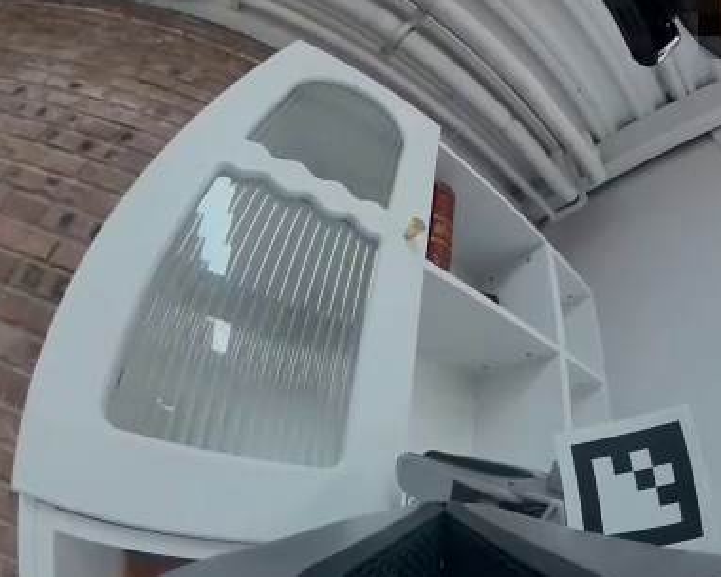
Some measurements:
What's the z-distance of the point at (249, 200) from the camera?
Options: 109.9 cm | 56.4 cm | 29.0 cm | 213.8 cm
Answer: 29.0 cm
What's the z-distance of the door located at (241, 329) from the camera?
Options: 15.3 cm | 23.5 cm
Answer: 23.5 cm
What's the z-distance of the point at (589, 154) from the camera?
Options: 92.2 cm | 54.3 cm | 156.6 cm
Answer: 92.2 cm
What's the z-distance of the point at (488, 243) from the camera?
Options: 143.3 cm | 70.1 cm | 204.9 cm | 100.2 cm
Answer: 70.1 cm
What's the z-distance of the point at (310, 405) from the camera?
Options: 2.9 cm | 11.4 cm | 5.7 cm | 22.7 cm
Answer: 22.7 cm
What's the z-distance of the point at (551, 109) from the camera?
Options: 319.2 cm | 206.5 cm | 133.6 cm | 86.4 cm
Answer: 86.4 cm
